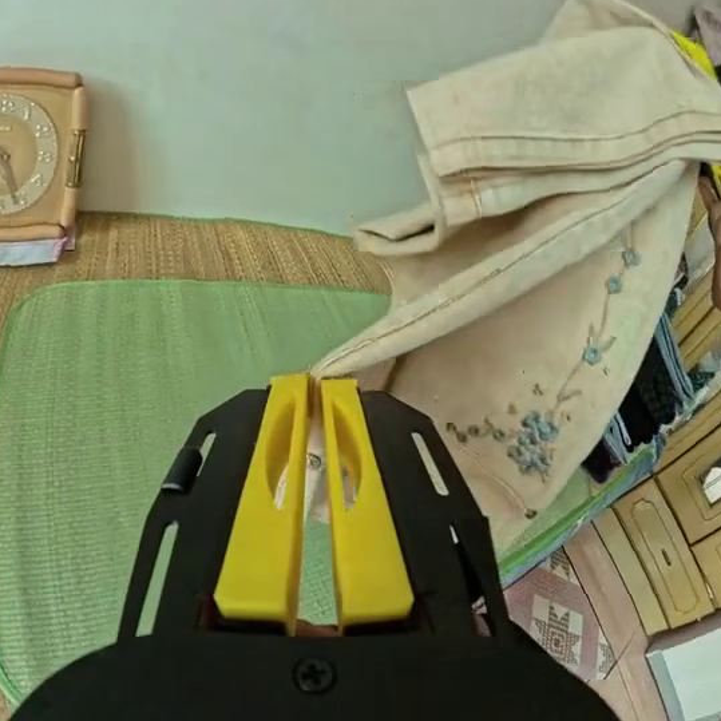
What's the depth to the point at (367, 304)? Report lengths in centimetres. Round it. Answer in a sentence. The z-distance from the camera to the point at (367, 304) is 103 centimetres.
What's the depth to the point at (178, 230)? Report lengths in centimetres. Round it. Answer in a sentence. The z-distance from the camera to the point at (178, 230) is 90 centimetres.
What's the depth to the point at (198, 126)? Report lengths in centimetres. Round it. Answer in a sentence. The z-distance from the camera to the point at (198, 126) is 79 centimetres.
What's the depth to the point at (125, 119)? Report lengths in centimetres. Round it. Answer in a sentence. The z-distance from the camera to the point at (125, 119) is 69 centimetres.
What's the depth to the point at (611, 665)? Report lengths in centimetres. Round it. Answer in a sentence. The z-distance from the camera to the point at (611, 665) is 118 centimetres.
What's the depth to the point at (52, 447)? Report lengths in centimetres. Round it. Answer in a sentence. The z-distance from the camera to the point at (52, 447) is 44 centimetres.
